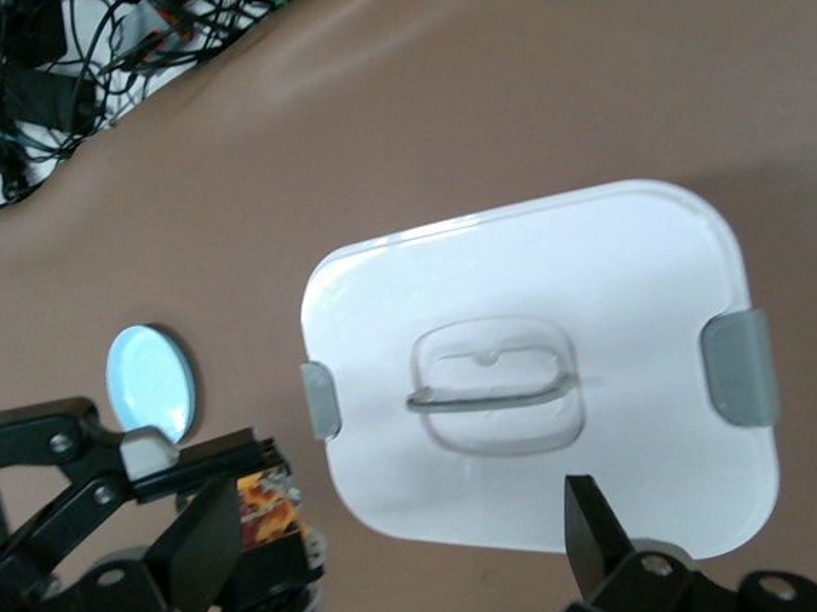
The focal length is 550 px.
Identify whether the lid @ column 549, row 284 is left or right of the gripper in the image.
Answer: Right.
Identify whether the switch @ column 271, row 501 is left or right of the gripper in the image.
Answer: Left.
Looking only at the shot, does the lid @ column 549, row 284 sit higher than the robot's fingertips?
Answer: Yes.
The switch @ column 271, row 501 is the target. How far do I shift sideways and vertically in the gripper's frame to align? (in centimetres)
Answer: Left: 6.2 cm and down: 4.5 cm.
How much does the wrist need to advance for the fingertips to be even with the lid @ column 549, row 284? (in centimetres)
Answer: Approximately 20.0 cm.
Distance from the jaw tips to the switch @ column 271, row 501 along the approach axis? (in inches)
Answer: Approximately 3.0 in.
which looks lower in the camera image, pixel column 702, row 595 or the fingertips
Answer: Pixel column 702, row 595.
